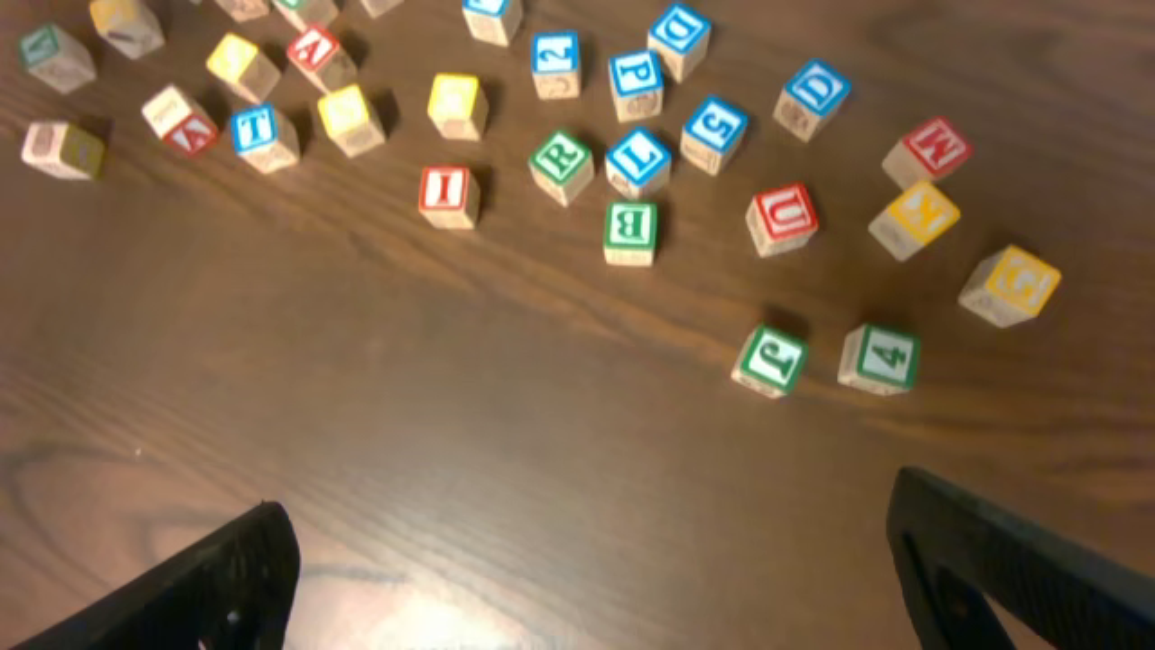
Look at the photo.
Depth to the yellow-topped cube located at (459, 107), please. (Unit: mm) ~381 mm.
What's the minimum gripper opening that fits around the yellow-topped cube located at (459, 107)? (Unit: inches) ~1.5 in.
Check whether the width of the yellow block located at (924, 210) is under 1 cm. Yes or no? No.
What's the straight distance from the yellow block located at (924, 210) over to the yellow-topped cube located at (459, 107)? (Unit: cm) ~29.0 cm.
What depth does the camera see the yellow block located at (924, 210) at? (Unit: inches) ~13.1 in.
